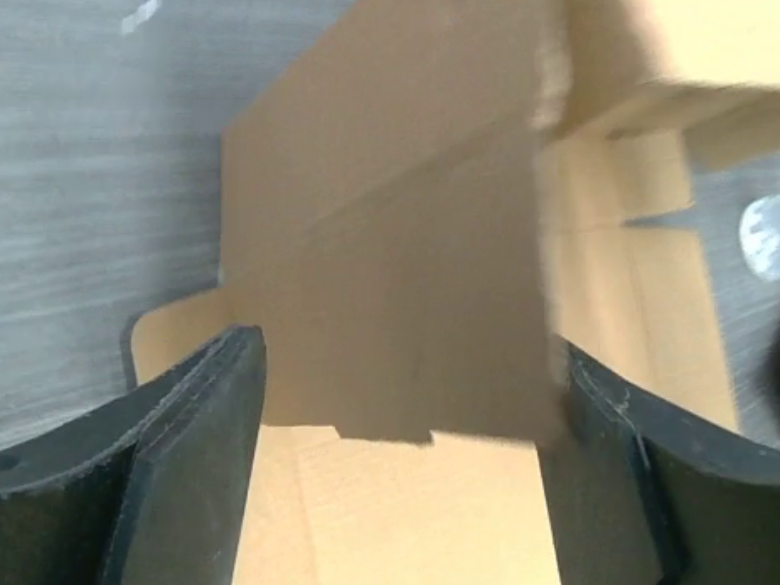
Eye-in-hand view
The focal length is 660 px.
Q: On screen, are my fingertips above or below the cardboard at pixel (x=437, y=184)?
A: below
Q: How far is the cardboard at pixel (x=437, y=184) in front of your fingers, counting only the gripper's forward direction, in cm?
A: about 2.7 cm
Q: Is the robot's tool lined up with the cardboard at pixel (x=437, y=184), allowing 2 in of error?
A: yes
